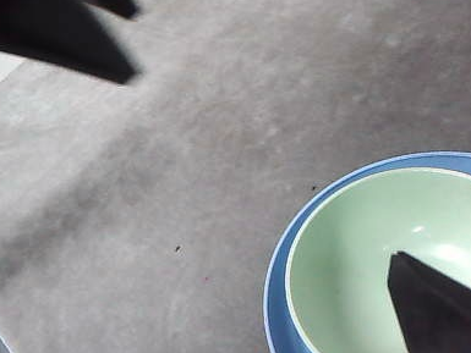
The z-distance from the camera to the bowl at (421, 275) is 11 cm.
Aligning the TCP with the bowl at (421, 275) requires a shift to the right.
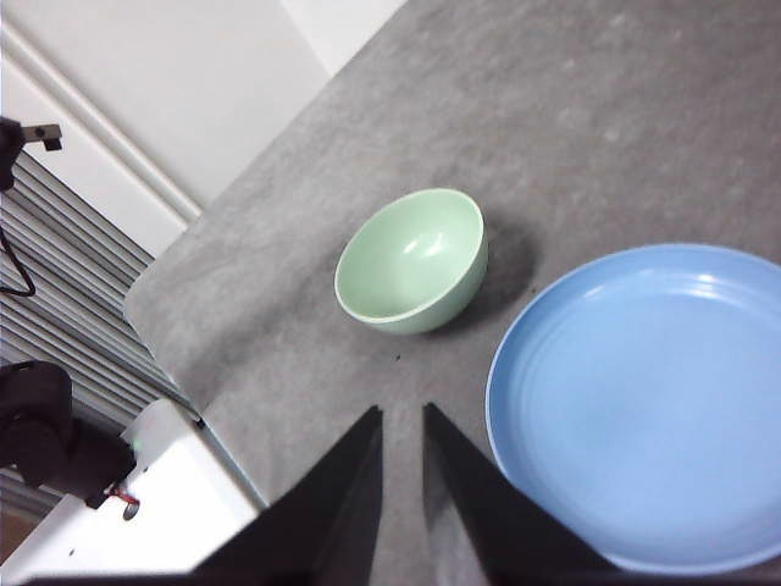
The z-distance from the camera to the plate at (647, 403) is 33 cm.
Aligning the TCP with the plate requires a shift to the right.
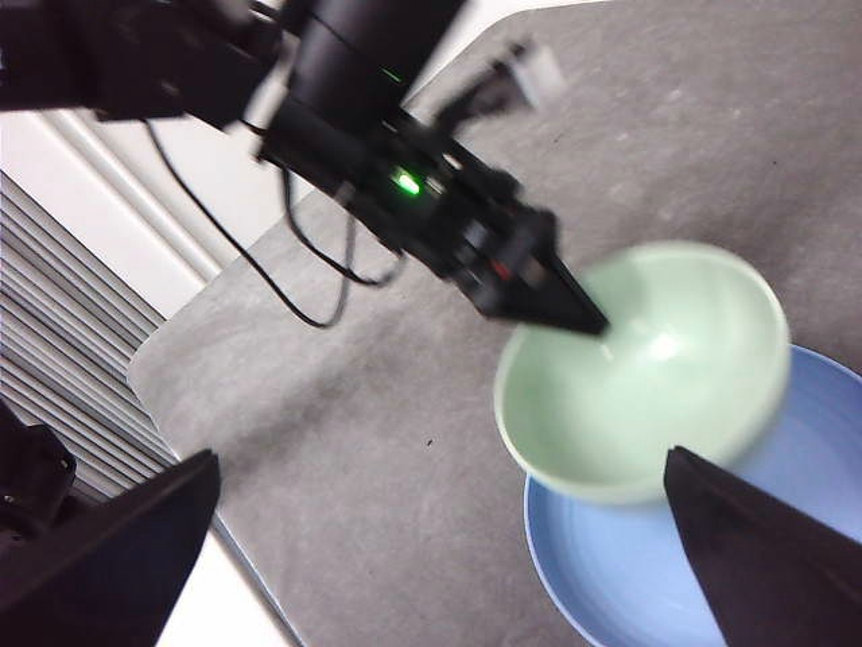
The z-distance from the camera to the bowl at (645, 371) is 32 cm.
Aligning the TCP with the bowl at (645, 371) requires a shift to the right.
